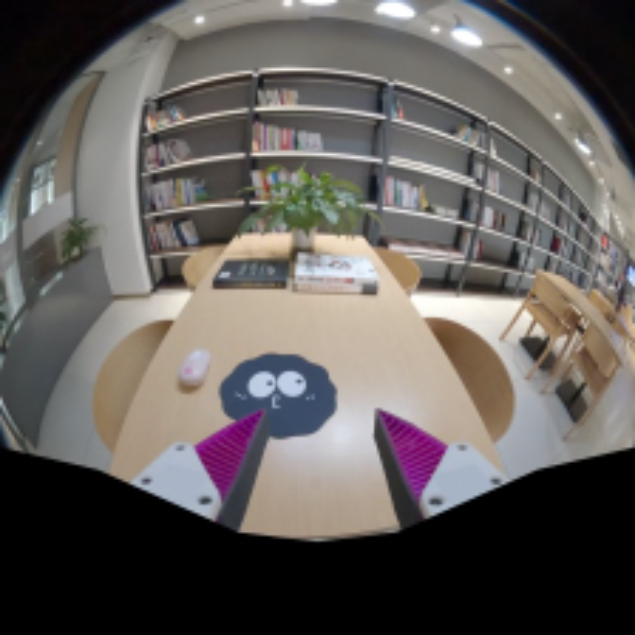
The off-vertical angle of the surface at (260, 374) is 89°.
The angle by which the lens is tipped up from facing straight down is 55°.
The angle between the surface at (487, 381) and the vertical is 17°.
